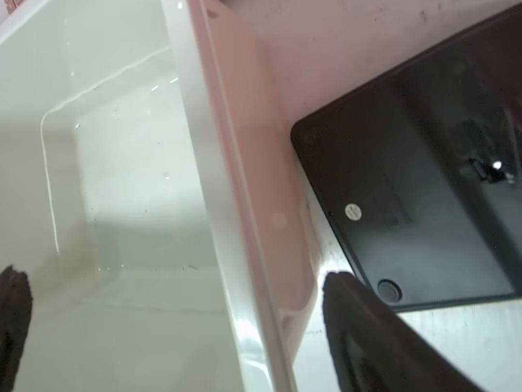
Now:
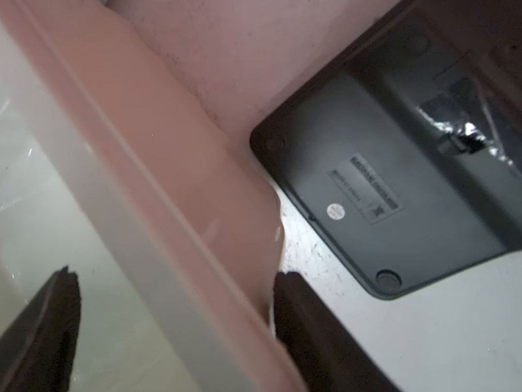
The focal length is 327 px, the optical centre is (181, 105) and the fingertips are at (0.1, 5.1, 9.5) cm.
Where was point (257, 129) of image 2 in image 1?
[299, 122]
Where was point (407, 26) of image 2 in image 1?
[456, 53]
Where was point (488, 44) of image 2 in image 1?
out of view
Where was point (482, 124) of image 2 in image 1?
[507, 157]
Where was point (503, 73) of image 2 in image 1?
out of view
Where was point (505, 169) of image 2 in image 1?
out of view
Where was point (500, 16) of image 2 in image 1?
out of view
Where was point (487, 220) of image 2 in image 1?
[498, 255]
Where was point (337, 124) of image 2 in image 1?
[370, 130]
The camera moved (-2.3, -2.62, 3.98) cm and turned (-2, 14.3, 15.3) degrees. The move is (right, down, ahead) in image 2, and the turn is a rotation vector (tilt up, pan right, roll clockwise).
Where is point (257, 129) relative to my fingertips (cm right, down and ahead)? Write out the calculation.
In image 1: (299, 122)
Lens distortion: small
Without the rotation = (299, 122) rotated by (2, -14.3, -15.3) degrees = (212, 91)
Shift in x = 212 - 257 = -45 px
Pixels from centre = 212 - 181 = 31 px
Depth = (focal length · move right - pixels from centre · move ahead) / shift = (327 · (-2.3) - 31 · 3.98) / (-45) = (-752.1 - 123.38) / (-45) = -875.48 / (-45) = 19.5 cm
Right of the camera = (x - centre x) · depth / focal length = (257 - 181) · 19.5 / 327 = 4.5 cm
Down from the camera = (y - centre y) · depth / focal length = (129 - 105) · 19.5 / 327 = 1.4 cm
Offset = (right, down, depth) - fingertips = (4.5, 1.4, 19.5) - (0.1, 5.1, 9.5) = (4.4, -3.7, 10.0) cm
Between the fingers? no
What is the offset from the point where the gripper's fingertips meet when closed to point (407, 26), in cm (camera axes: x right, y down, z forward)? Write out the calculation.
In image 1: (456, 53)
Lens distortion: small
Without the rotation = (456, 53) rotated by (2, -14.3, -15.3) degrees = (321, -2)
Shift in x = 321 - 407 = -86 px
Pixels from centre = 321 - 181 = 140 px
Depth = (focal length · move right - pixels from centre · move ahead) / shift = (327 · (-2.3) - 140 · 3.98) / (-86) = (-752.1 - 557.2) / (-86) = -1309.3 / (-86) = 15.2 cm
Right of the camera ≈ 10.6 cm
Down from the camera ≈ -3.4 cm
Offset = (right, down, depth) - fingertips = (10.6, -3.4, 15.2) - (0.1, 5.1, 9.5) = (10.5, -8.5, 5.7) cm
Between the fingers? no
